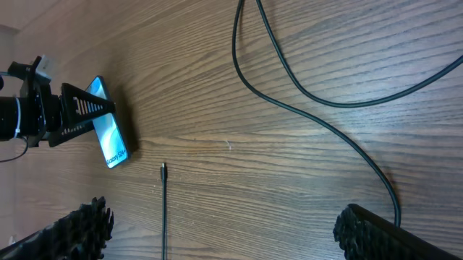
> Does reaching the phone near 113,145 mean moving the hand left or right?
Left
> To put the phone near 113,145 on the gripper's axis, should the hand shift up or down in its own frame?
Down
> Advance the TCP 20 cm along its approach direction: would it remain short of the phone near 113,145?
Yes
